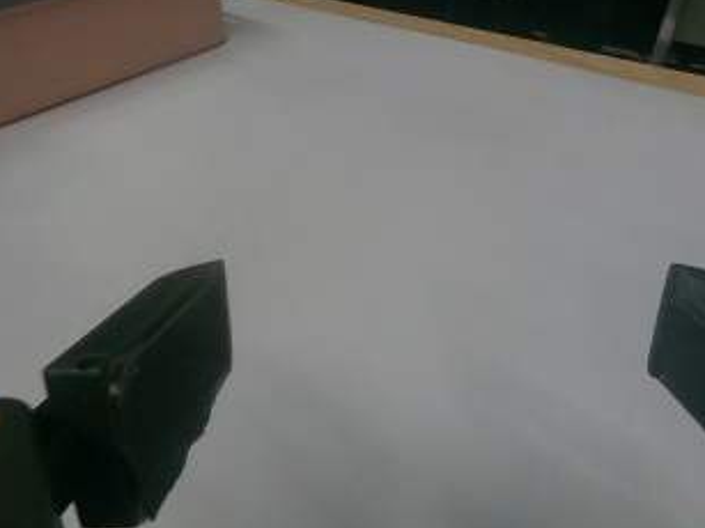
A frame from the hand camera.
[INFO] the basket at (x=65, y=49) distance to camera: 39 centimetres
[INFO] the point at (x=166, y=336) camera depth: 7 centimetres
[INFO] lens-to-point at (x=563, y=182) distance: 29 centimetres
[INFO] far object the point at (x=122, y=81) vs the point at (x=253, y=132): The point at (x=122, y=81)
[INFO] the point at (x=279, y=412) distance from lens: 20 centimetres
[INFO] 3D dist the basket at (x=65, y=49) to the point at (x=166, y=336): 41 centimetres
